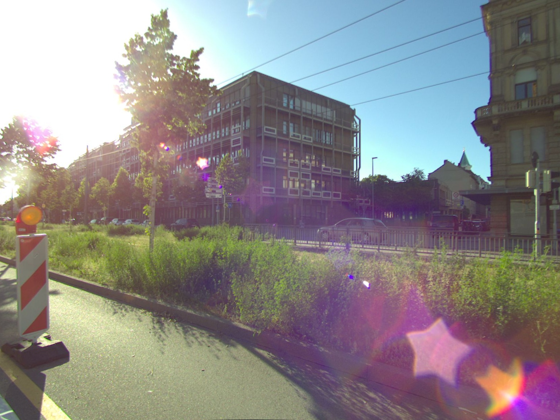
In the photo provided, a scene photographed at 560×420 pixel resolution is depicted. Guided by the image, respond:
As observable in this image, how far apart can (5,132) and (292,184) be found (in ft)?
137

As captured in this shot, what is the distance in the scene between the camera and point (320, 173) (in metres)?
55.6

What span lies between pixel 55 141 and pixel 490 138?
1072 inches

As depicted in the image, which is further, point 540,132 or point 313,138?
point 313,138

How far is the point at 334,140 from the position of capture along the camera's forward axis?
60.1 m

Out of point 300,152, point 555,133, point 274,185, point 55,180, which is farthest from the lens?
point 300,152

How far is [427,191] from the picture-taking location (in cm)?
5928

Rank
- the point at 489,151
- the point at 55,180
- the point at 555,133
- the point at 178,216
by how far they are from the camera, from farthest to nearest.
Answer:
the point at 178,216
the point at 489,151
the point at 555,133
the point at 55,180

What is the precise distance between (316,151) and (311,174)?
4663mm

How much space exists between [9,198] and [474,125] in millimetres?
85629

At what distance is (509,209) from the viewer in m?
25.1

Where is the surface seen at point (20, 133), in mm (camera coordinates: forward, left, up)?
(13866, 10873, 3097)

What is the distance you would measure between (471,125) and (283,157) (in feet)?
101

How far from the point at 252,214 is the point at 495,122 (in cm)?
2977

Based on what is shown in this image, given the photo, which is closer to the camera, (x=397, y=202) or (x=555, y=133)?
(x=555, y=133)

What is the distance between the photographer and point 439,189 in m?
72.7

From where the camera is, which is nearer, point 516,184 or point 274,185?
point 516,184

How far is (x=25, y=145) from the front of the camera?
534 inches

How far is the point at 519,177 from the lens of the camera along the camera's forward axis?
24620 mm

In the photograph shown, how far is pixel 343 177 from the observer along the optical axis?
59.4 meters

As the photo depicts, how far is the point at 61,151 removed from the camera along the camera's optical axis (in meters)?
14.8

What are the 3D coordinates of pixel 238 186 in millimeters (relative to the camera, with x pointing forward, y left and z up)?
(22615, 2706, 1519)

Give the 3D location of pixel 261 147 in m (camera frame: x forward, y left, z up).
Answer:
(48.25, 2.59, 8.47)
